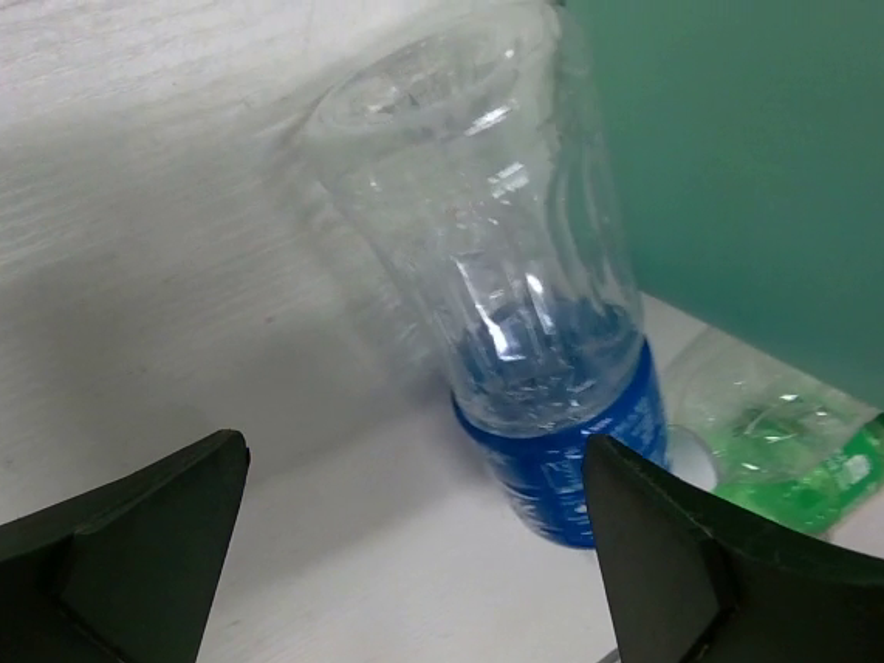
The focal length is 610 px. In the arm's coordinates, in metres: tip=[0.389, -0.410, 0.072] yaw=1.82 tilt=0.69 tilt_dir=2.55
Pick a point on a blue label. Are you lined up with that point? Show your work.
Blue label: at (539, 468)
Spot straight below the gripper: (327, 367)
Gap right in the image ≈ 0.047 m
Gap up in the image ≈ -0.025 m
Image right, in the arm's axes = (cos(yaw), sin(yaw)) = (cos(1.82), sin(1.82)) = (-0.247, 0.969)
Image up, in the arm's axes = (-sin(yaw), cos(yaw)) = (-0.969, -0.247)
Move = gap right × image right + gap up × image up = 0.047 × (-0.247, 0.969) + (-0.025) × (-0.969, -0.247) = (0.013, 0.052) m
Goal = tip + move = (0.389, -0.410) + (0.013, 0.052) = (0.402, -0.358) m
Distance to move = √(0.013² + 0.052²) = 0.054 m
Lined up (within 0.02 m)? 0.054 ≥ 0.02, so no
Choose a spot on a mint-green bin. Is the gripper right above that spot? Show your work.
Mint-green bin: at (773, 127)
Spot straight below the gripper: (327, 367)
Gap right in the image ≈ 0.074 m
Gap up in the image ≈ 0.072 m
Image right, in the arm's axes = (cos(yaw), sin(yaw)) = (cos(1.82), sin(1.82)) = (-0.247, 0.969)
Image up, in the arm's axes = (-sin(yaw), cos(yaw)) = (-0.969, -0.247)
Move = gap right × image right + gap up × image up = 0.074 × (-0.247, 0.969) + 0.072 × (-0.969, -0.247) = (-0.088, 0.054) m
Goal = tip + move = (0.389, -0.410) + (-0.088, 0.054) = (0.301, -0.356) m
Distance to move = √((-0.088)² + 0.054²) = 0.103 m
Lined up (within 0.02 m)? 0.103 ≥ 0.02, so no
